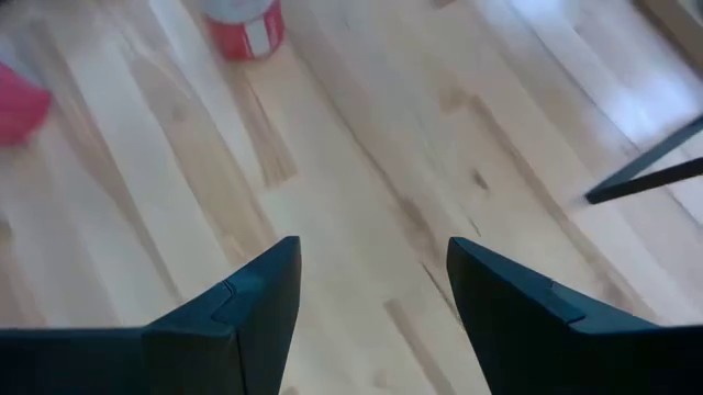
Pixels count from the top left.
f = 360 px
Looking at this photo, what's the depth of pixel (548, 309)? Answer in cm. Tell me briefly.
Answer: 6.4 centimeters, roughly.
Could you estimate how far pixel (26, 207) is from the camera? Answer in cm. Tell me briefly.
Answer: Roughly 28.7 centimeters.
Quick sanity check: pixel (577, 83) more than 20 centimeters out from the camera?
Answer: yep
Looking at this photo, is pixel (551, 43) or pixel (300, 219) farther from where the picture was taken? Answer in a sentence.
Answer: Pixel (551, 43) is farther.
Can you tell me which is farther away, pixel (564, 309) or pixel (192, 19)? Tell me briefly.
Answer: Looks like pixel (192, 19).
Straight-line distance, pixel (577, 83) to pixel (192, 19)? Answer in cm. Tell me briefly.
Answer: Around 37.4 centimeters.
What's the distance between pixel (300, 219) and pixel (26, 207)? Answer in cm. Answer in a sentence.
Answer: It's about 22.1 centimeters.
